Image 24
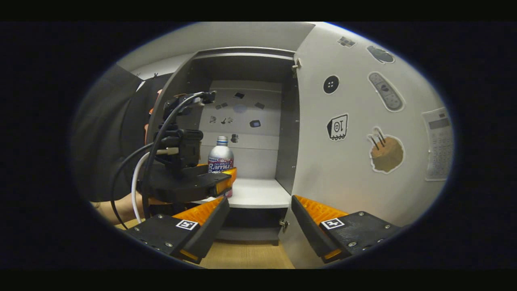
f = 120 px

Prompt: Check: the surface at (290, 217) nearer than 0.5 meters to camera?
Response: Yes.

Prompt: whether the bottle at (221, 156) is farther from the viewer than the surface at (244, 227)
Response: No.

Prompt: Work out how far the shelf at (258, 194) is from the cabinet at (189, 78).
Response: Approx. 0.539 meters.

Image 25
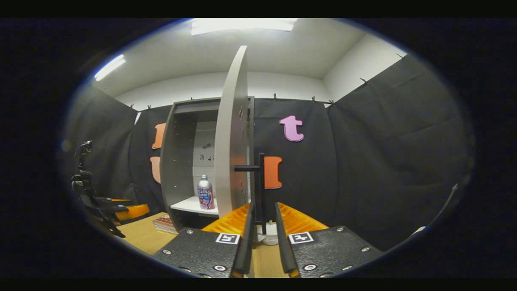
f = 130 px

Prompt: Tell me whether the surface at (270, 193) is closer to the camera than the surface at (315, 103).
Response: Yes.

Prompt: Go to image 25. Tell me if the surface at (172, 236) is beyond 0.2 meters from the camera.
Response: Yes.

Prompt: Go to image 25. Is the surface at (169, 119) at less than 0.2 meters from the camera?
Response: No.

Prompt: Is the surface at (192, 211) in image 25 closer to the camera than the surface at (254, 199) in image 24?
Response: No.

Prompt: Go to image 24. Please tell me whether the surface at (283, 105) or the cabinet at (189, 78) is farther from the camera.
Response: The surface at (283, 105).

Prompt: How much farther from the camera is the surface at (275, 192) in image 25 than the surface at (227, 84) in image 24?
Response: 0.303 meters.

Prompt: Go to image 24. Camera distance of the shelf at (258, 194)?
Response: Approx. 0.375 meters.

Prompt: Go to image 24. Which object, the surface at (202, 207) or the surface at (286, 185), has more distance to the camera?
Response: The surface at (286, 185).

